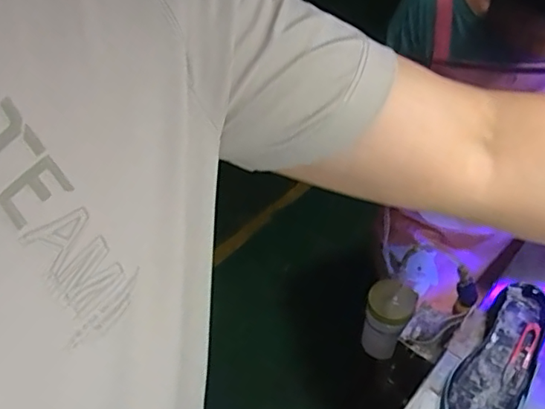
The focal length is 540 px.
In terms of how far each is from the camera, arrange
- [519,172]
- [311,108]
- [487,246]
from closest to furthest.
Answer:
[311,108], [519,172], [487,246]

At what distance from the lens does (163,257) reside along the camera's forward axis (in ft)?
0.847

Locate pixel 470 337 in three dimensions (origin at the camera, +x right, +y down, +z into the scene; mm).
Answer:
(281, 189, 754)

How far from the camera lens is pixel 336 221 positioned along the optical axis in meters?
1.844

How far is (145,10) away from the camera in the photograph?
0.769 feet

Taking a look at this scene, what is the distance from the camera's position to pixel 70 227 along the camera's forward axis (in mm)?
222

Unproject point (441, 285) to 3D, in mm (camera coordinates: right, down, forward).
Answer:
(329, 157, 1038)

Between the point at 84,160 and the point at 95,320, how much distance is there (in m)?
0.070

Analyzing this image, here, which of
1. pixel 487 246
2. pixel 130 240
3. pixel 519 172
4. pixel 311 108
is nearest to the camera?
pixel 130 240

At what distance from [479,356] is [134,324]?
0.587 m

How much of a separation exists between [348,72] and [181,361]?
0.575 ft

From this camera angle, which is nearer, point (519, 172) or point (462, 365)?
point (519, 172)

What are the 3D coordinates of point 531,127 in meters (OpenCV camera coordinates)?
(0.159, -0.047, 0.326)

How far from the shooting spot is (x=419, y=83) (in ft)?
1.016

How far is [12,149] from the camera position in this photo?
0.202 m

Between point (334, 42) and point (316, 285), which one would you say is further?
point (316, 285)

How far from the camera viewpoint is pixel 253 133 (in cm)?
29.2

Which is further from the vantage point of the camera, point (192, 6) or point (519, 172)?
point (519, 172)

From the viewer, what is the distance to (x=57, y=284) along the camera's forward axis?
22.2cm

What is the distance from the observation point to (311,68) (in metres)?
0.276

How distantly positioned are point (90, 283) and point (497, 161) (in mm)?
237

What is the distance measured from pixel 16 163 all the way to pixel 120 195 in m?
0.044

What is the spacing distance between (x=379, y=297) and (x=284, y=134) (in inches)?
24.55
